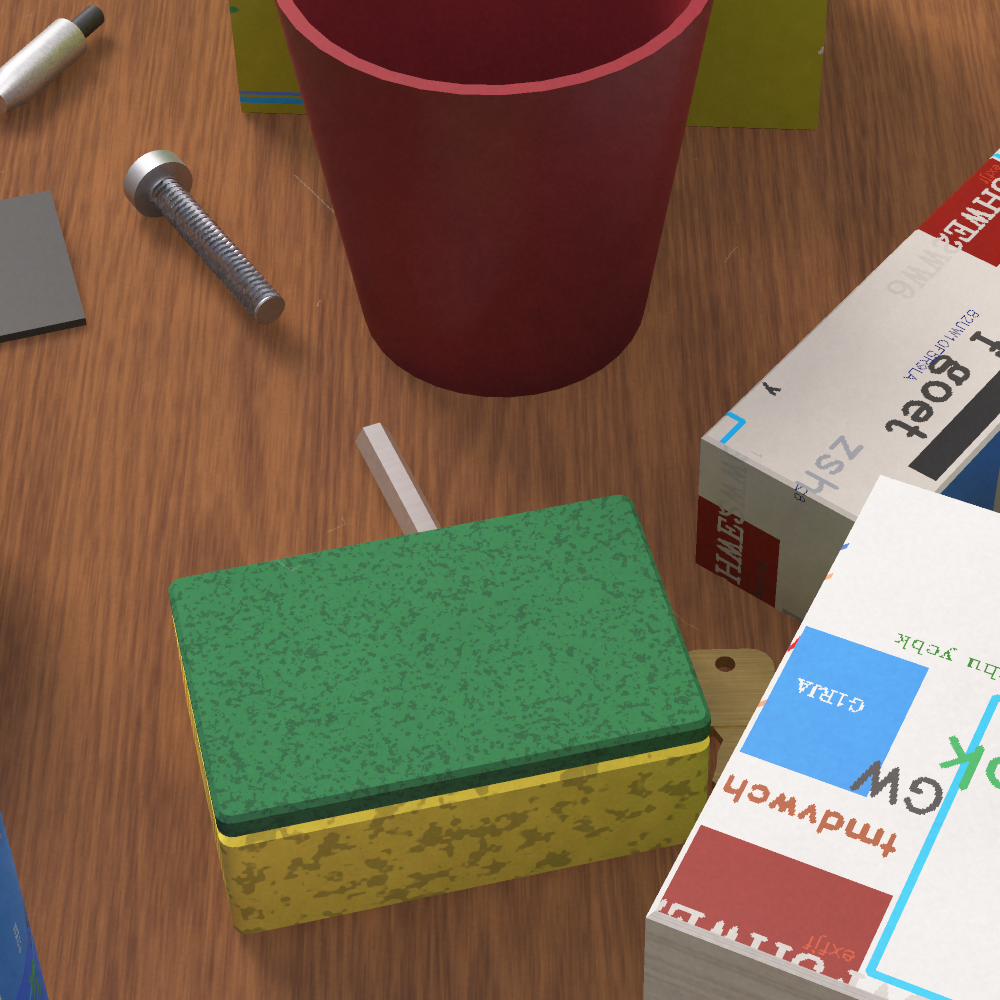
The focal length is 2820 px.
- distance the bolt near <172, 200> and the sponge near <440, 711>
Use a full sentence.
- The estimated distance from the sponge near <440, 711> to the bolt near <172, 200> is 183 millimetres.
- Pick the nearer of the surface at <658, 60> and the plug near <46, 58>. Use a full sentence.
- Of the surface at <658, 60> and the plug near <46, 58>, nearest the camera position is the surface at <658, 60>.
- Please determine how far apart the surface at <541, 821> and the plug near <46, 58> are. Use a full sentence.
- The Euclidean distance from the surface at <541, 821> to the plug near <46, 58> measures 263 millimetres.
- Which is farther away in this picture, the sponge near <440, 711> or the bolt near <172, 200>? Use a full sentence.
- For the sponge near <440, 711> versus the bolt near <172, 200>, the deeper object is the bolt.
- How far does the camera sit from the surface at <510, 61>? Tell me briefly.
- The surface at <510, 61> is at a depth of 628 millimetres.
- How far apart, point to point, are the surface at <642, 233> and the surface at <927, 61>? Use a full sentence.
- From the surface at <642, 233> to the surface at <927, 61> it is 133 millimetres.
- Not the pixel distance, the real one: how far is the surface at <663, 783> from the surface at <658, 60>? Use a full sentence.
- Taking depth into account, the surface at <663, 783> and the surface at <658, 60> are 140 millimetres apart.
